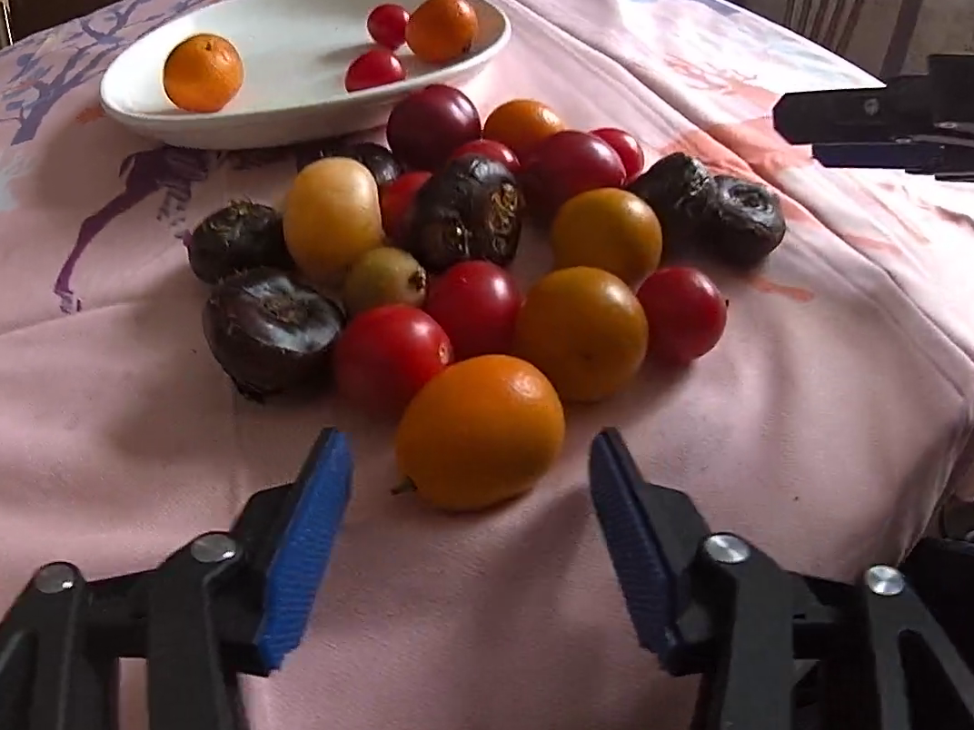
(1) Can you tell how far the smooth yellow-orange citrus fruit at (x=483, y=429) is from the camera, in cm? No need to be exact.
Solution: 12
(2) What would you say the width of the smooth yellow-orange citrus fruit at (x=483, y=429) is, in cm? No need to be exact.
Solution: 4
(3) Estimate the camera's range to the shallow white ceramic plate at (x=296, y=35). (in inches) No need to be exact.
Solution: 15
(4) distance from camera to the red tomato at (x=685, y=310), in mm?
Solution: 154
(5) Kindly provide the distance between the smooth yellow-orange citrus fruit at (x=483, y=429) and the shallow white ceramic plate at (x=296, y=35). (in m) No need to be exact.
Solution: 0.37
